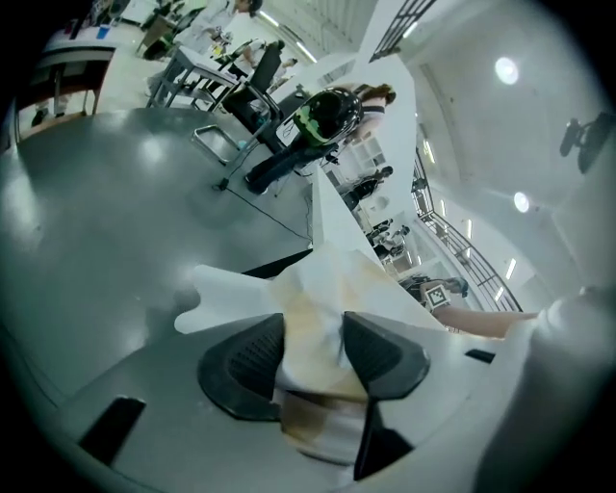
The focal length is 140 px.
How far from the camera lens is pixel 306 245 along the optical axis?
181.7 cm

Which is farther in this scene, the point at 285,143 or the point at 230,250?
the point at 285,143

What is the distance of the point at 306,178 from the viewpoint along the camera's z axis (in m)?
3.175

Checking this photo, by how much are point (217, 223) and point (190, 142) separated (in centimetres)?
81.6

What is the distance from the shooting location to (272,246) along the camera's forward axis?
127.0 centimetres

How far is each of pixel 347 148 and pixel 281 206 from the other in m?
2.510

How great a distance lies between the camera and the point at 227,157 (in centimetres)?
119.4

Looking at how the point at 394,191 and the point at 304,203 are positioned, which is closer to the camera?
the point at 304,203

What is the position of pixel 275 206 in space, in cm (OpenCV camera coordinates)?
(-40.2, -42.3, 158.6)

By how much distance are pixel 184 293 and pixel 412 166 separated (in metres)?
4.786

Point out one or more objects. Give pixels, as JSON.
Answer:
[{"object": "bunched cloth", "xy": [319, 298]}]

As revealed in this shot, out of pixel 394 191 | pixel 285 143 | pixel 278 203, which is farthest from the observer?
pixel 394 191

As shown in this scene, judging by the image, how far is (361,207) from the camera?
372.7cm

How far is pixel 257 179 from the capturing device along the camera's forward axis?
1273mm

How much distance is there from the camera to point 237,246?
0.955 meters

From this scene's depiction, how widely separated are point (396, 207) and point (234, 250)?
4.490 m

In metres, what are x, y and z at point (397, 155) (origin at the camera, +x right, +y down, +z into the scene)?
(2.158, -2.212, 2.990)

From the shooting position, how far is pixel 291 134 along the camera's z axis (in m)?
2.146
